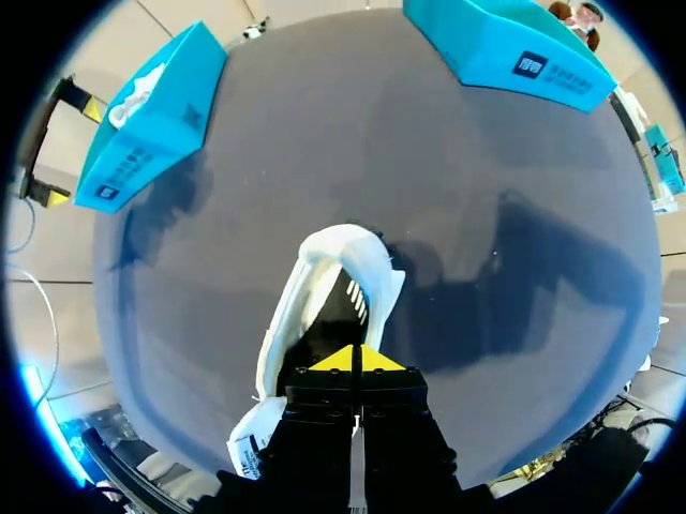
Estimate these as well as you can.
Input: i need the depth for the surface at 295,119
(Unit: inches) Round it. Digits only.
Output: 10
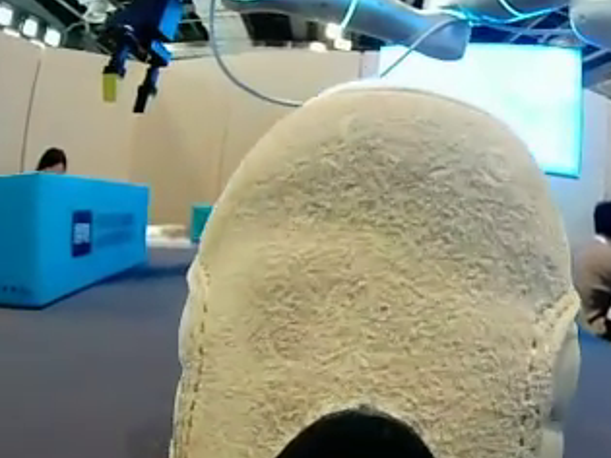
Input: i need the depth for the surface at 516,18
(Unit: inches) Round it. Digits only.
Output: 22
